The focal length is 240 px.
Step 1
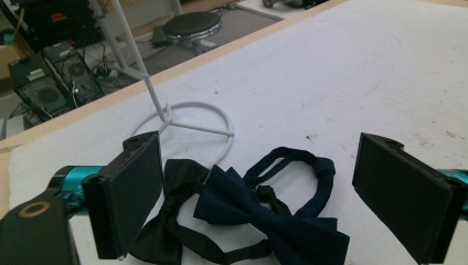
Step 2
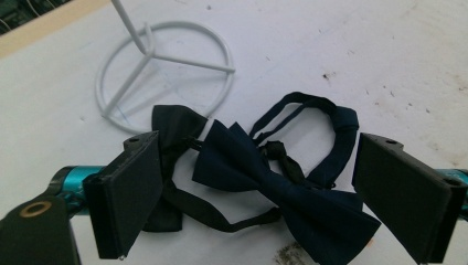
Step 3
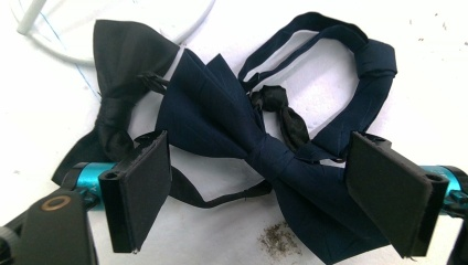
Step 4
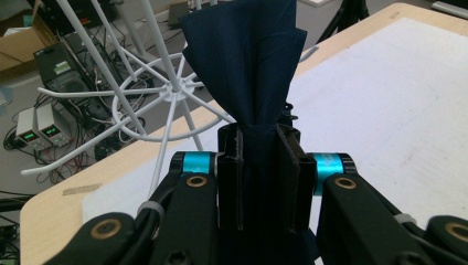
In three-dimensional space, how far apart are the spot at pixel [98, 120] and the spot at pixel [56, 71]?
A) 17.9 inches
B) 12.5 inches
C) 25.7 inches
B
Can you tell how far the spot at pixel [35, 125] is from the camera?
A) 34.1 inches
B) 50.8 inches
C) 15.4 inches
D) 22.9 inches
B
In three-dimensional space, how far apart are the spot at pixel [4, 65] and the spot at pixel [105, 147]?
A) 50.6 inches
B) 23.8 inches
A
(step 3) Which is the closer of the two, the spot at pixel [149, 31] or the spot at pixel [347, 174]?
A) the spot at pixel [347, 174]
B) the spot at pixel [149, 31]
A
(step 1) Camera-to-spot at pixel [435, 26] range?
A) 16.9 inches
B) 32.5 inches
A
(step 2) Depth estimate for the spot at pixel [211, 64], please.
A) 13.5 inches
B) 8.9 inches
B
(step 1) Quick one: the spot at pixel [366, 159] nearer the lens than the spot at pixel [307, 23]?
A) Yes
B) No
A
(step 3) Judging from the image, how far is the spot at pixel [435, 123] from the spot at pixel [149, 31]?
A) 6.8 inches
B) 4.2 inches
A
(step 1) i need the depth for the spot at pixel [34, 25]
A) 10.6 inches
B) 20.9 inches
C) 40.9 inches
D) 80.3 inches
D
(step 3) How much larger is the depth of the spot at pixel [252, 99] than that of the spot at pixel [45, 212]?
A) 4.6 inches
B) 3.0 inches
B
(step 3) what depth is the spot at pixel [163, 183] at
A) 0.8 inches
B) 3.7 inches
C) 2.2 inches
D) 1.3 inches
B
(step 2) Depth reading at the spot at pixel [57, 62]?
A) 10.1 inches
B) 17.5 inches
A
